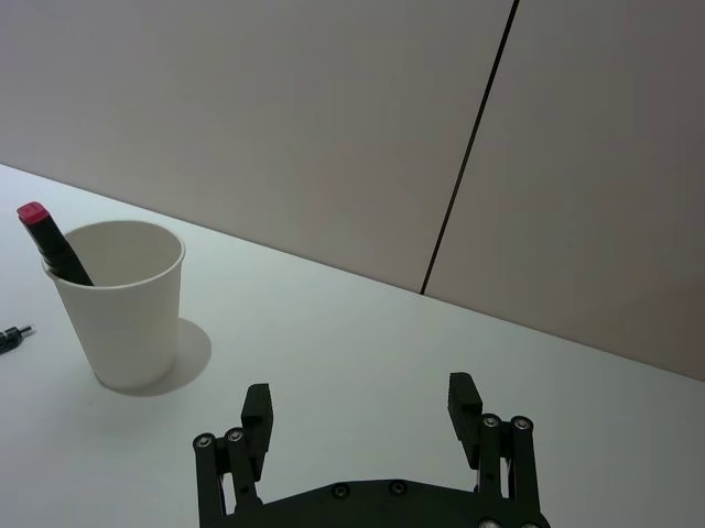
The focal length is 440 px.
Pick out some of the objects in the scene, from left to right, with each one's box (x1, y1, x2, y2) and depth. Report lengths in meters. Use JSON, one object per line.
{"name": "black marker with red end", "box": [18, 201, 94, 286], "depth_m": 0.261}
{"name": "white paper cup", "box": [44, 221, 185, 389], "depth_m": 0.292}

